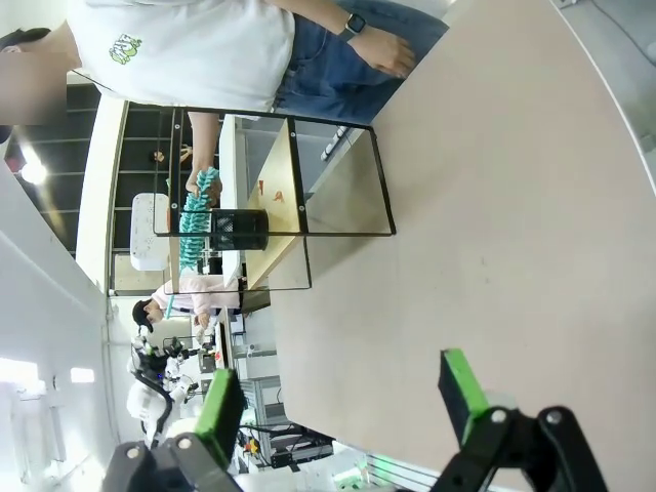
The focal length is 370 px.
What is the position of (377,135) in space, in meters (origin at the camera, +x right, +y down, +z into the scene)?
(0.086, -0.207, 0.620)

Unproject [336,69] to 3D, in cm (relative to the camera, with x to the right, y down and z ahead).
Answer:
(1.8, -40.6, 74.1)

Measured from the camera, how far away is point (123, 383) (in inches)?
194.38

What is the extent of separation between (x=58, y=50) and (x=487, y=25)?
84.7 cm

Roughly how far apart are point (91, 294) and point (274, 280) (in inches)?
182.29

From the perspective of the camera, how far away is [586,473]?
0.062 metres

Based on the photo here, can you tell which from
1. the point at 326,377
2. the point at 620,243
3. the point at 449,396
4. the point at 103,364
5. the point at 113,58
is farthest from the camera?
the point at 103,364

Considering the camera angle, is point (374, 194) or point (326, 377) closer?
point (374, 194)

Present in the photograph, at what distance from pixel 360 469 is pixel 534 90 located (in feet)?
3.385

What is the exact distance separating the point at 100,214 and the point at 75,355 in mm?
2649

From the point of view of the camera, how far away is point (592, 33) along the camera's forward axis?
0.809 meters

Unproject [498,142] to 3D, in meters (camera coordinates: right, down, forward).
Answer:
(0.194, -0.126, 0.377)

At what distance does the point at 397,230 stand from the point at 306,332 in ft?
1.624

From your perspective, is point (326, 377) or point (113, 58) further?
point (326, 377)

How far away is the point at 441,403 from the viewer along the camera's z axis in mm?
475

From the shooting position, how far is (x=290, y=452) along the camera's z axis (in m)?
2.241

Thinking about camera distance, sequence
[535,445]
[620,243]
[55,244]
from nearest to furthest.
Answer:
[535,445] → [620,243] → [55,244]

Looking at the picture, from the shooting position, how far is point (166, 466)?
8.6 centimetres

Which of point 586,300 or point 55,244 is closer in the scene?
point 586,300

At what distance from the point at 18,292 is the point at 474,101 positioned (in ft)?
11.350

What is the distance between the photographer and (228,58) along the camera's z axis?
664mm

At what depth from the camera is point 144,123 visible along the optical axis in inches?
243.13

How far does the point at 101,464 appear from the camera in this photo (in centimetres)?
345.4
